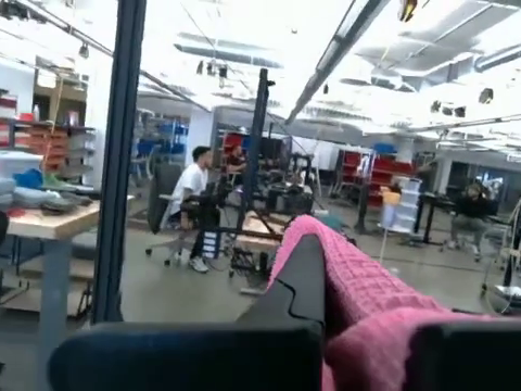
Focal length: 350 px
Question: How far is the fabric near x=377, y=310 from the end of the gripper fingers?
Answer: 0.047m in a straight line.

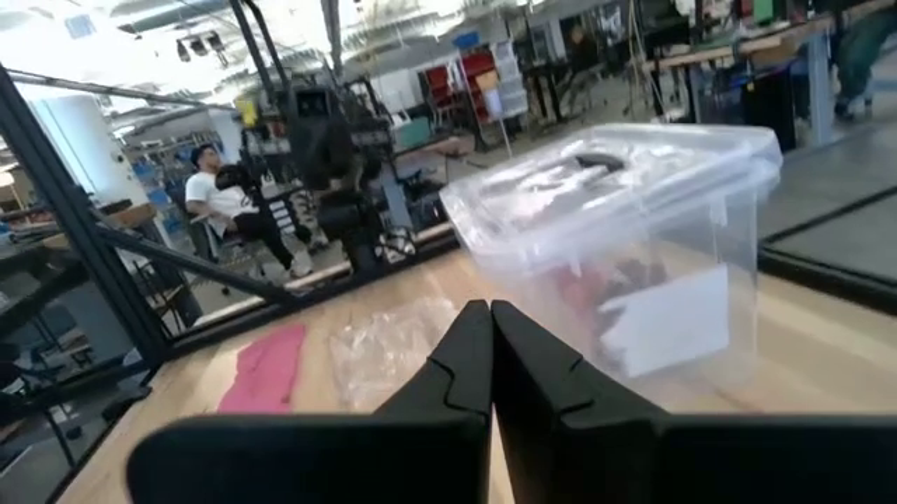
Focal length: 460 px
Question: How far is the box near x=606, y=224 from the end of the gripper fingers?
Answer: 0.162m in a straight line.

